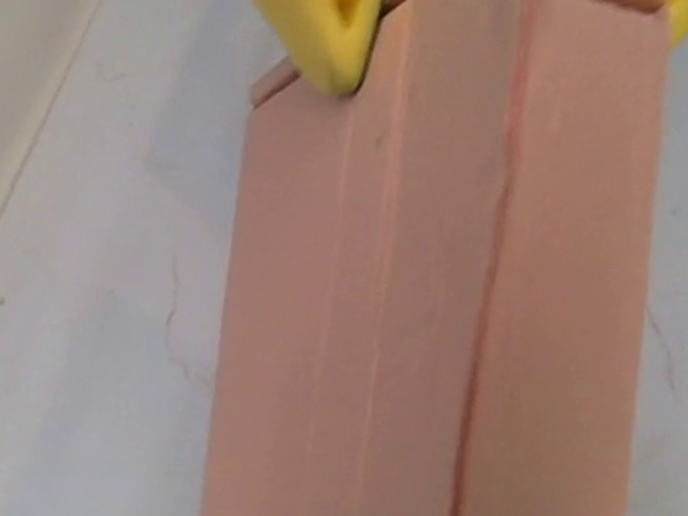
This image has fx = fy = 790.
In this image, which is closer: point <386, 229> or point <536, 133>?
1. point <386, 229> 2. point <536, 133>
2. point <536, 133>
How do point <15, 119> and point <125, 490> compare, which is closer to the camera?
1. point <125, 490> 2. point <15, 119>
1. point <125, 490>
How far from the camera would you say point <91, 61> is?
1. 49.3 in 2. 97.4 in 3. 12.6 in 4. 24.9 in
4. 24.9 in
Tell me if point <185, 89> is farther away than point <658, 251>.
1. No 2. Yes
2. Yes
